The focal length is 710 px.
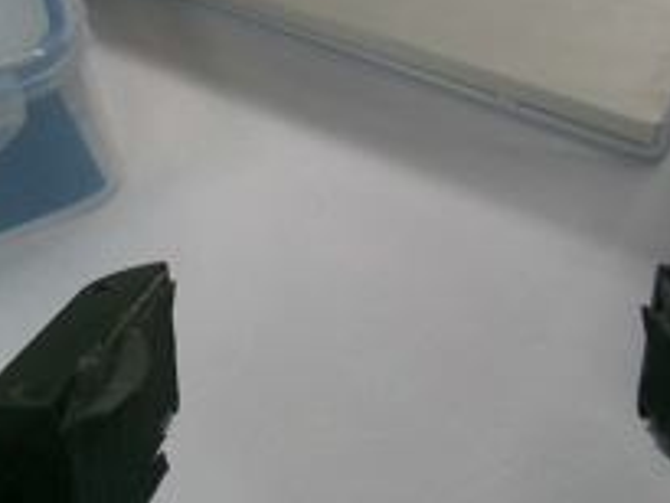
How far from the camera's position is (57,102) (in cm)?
22.3

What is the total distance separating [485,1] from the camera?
0.965ft

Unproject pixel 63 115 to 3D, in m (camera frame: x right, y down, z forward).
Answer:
(-0.086, -0.043, 0.228)

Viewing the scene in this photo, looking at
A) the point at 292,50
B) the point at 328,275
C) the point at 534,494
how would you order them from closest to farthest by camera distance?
the point at 534,494, the point at 328,275, the point at 292,50

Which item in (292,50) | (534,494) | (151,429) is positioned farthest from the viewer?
(292,50)

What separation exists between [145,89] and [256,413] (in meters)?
0.164

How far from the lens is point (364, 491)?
0.614ft

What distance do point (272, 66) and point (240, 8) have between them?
0.133 ft

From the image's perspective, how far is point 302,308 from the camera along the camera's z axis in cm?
22.6

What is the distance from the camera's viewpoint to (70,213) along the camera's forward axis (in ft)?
0.863

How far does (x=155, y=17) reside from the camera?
1.109ft

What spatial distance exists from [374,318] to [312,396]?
0.104 feet

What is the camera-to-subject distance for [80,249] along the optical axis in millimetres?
254

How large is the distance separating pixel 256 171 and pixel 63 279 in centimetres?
7.8

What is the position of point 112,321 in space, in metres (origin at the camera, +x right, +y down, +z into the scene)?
(-0.026, 0.008, 0.084)

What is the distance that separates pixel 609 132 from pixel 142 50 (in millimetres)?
204

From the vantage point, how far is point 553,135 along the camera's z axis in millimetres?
258

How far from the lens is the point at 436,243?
23.4 cm

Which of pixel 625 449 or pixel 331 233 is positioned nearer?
pixel 625 449

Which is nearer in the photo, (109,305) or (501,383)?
(109,305)

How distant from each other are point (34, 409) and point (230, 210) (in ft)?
0.627

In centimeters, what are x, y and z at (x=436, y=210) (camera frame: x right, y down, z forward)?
(3.5, -1.4, 24.3)

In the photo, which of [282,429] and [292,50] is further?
[292,50]
